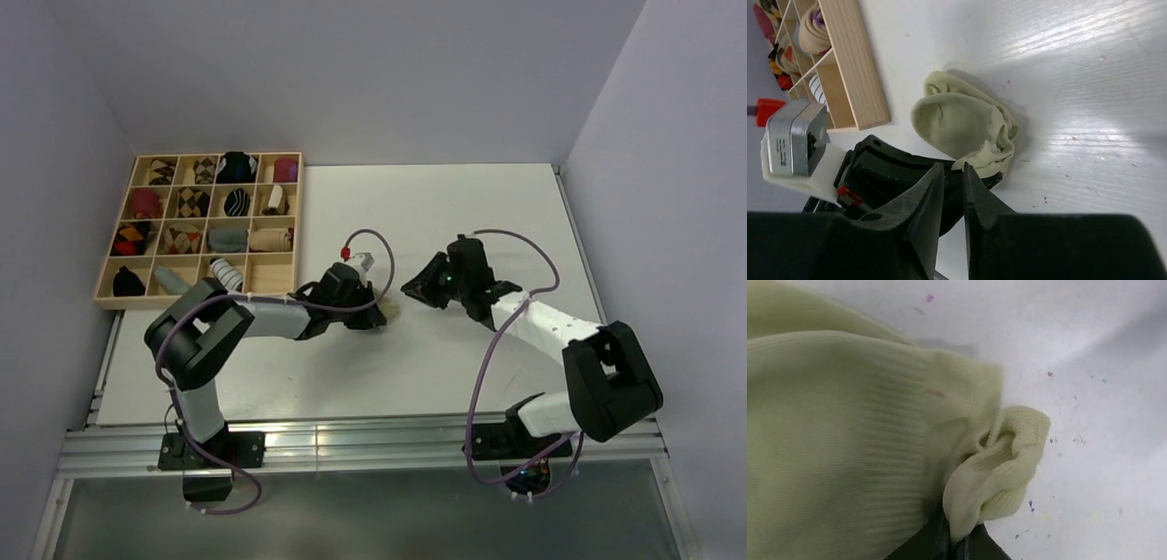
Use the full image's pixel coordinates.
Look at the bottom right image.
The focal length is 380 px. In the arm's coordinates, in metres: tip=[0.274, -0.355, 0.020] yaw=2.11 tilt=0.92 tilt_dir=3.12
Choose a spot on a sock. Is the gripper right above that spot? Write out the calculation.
Sock: at (813, 453)
Spot straight below the gripper: (949, 505)
Error right in the picture ≈ -0.055 m
Error up in the picture ≈ 0.026 m
Picture right, in the arm's axes = (cos(yaw), sin(yaw)) = (cos(2.11), sin(2.11)) = (-0.513, 0.858)
Picture up, in the arm's axes = (-sin(yaw), cos(yaw)) = (-0.858, -0.513)
Move = error right · picture right + error up · picture up = -0.055 · (-0.513, 0.858) + 0.026 · (-0.858, -0.513) = (0.006, -0.061) m
Goal = tip + move = (0.274, -0.355) + (0.006, -0.061) = (0.280, -0.416) m
Distance to move = √(0.006² + (-0.061)²) = 0.061 m
Lined up (within 0.02 m)? 0.061 ≥ 0.02, so no
